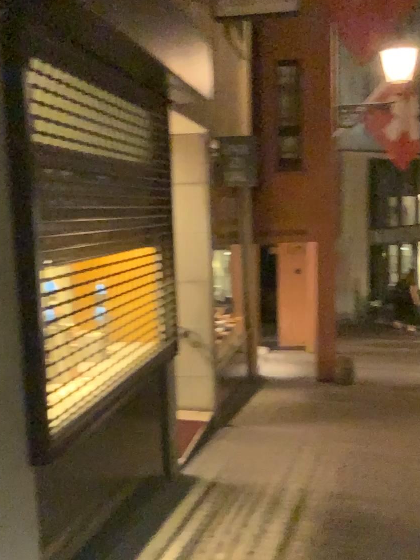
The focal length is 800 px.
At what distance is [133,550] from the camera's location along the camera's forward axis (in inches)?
178

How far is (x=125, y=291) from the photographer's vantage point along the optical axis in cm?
476

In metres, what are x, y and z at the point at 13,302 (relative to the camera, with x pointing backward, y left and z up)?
(-3.28, 0.81, -0.09)

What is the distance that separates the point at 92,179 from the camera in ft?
13.8

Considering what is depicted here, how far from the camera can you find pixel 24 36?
336cm

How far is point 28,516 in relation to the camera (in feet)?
11.2

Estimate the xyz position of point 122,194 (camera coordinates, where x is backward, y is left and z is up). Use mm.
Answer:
(-4706, 515, 500)

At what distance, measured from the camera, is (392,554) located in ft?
14.9

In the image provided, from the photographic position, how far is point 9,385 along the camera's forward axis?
325 centimetres

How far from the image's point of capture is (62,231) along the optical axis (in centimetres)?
380

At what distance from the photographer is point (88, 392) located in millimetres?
4162
